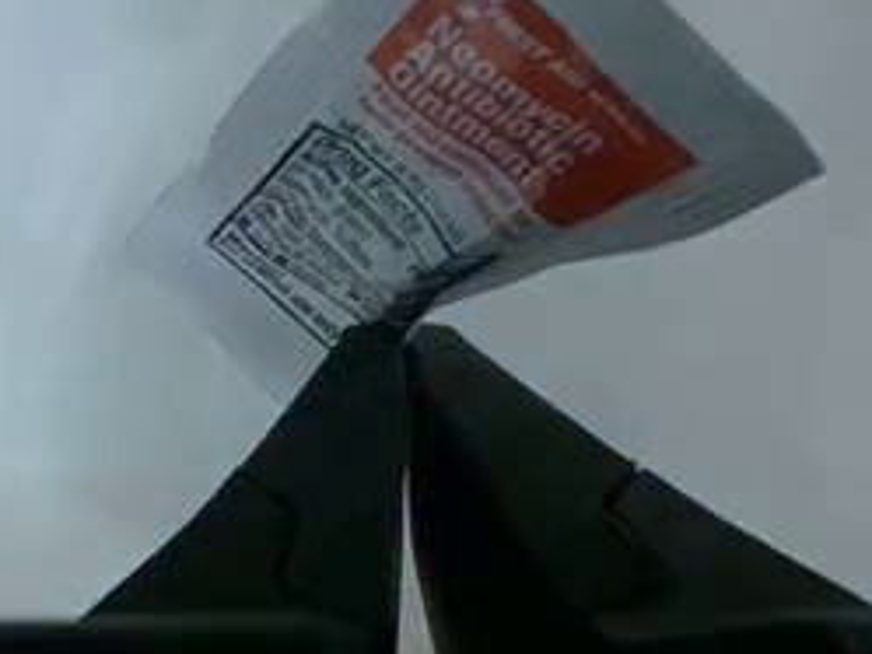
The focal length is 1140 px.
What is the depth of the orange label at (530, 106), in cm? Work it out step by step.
Real span ≈ 1.2 cm
Opposite edges: (483, 155), (583, 53)
Apparent span = √((583 − 483)² + (155 − 53)²) = 143 px
Distance = focal length × real span ÷ apparent span = 1140 × 1.2 ÷ 143 = 9.6 cm
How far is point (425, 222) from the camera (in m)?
0.100
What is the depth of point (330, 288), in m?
0.106
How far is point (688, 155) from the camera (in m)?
0.093
